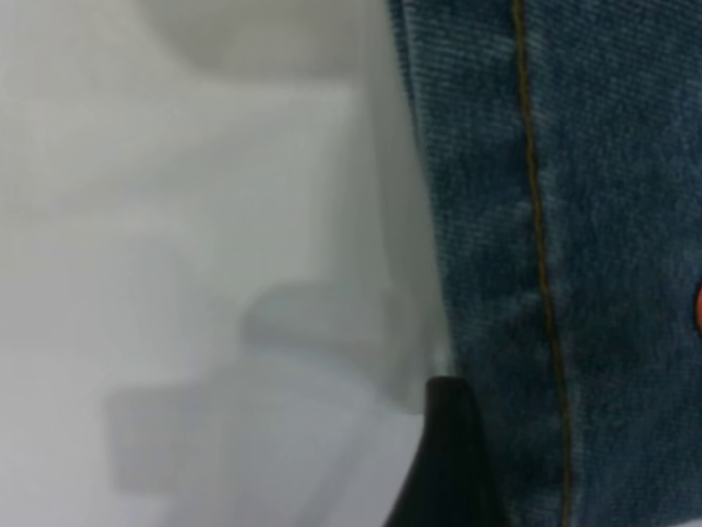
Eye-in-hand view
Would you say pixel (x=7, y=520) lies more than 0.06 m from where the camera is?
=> Yes
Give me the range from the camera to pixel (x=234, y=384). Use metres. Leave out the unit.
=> 0.132
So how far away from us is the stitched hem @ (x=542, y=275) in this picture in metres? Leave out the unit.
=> 0.113
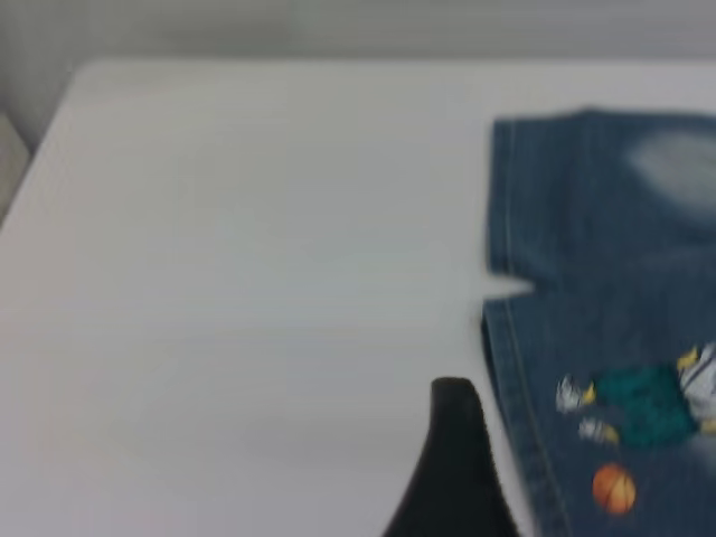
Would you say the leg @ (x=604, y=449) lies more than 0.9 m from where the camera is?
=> No
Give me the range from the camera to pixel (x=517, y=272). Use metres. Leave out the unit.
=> 0.556
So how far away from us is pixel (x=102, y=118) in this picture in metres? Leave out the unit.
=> 0.686
